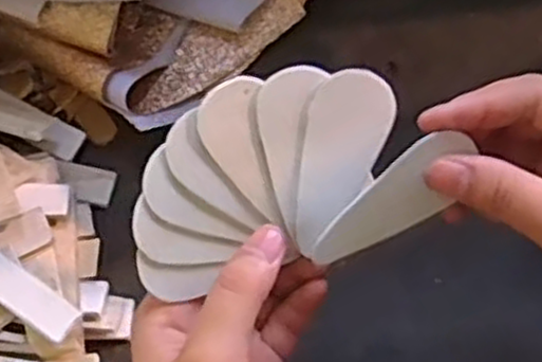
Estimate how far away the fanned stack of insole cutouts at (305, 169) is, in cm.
29.1
